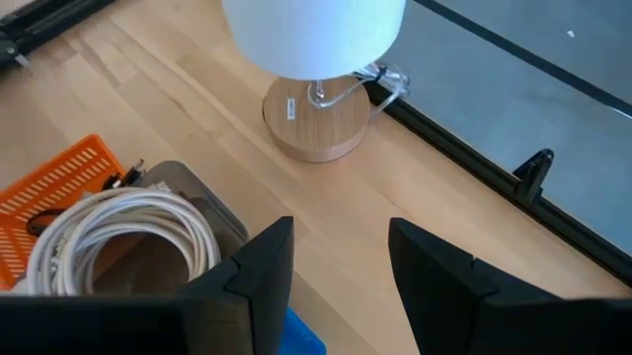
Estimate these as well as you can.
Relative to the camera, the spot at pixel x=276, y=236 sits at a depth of nine centimetres.
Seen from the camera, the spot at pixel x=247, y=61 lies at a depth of fifty centimetres.
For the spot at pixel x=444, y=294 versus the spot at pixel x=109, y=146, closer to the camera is the spot at pixel x=444, y=294.
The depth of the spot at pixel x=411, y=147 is forty-three centimetres.
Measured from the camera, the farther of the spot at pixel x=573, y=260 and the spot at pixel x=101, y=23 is the spot at pixel x=101, y=23.
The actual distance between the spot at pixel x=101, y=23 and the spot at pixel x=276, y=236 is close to sixty-four centimetres.
